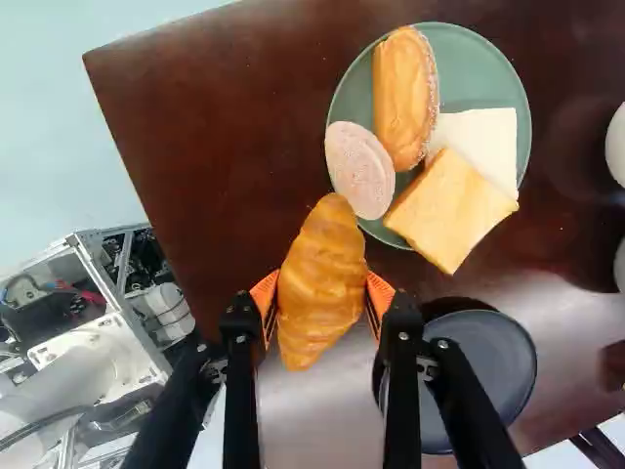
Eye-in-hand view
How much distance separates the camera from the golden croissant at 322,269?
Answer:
15.6 centimeters
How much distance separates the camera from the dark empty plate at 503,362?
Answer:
36.2 centimeters
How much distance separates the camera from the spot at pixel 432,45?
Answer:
26.4 centimeters
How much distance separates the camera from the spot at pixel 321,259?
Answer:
15.7 centimeters
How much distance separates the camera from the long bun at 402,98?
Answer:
22.9 centimeters
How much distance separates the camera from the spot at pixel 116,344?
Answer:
50.3 centimeters
